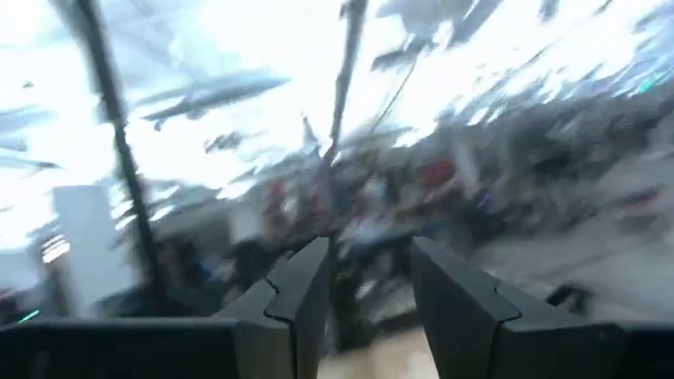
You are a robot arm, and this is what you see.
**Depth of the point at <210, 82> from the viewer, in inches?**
Approx. 118in.

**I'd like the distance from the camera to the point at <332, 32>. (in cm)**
Approx. 301cm.

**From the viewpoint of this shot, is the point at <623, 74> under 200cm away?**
No.

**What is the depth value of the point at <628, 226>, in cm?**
Approx. 297cm.

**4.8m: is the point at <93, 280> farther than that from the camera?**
No.

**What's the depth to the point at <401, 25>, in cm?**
Approx. 315cm.

